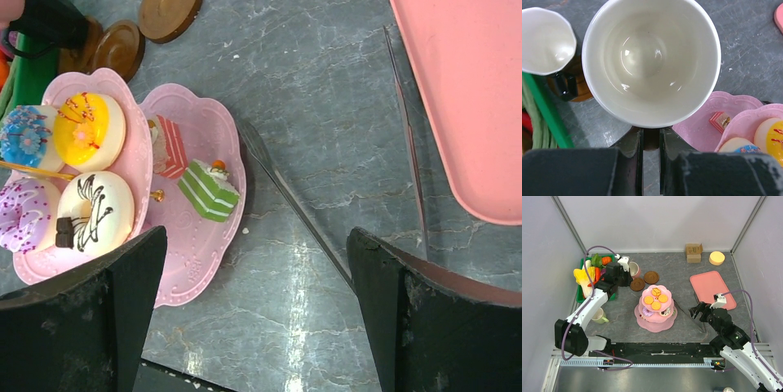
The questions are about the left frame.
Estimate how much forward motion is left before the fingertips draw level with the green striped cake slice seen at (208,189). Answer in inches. To be level with the green striped cake slice seen at (208,189), the gripper must still advance 4.5 in.
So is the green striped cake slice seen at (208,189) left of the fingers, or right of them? Relative to the gripper, the green striped cake slice seen at (208,189) is on the left.
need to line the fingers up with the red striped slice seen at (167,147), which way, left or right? In this image, the red striped slice seen at (167,147) sits on the gripper's left.
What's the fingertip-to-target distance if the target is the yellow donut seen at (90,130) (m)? Measured at the fingertips, my distance to the yellow donut seen at (90,130) is 0.178 m.
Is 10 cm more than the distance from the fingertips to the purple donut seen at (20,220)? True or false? false
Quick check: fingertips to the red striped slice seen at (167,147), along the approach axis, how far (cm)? The forward distance from the fingertips along the approach axis to the red striped slice seen at (167,147) is 18.2 cm.
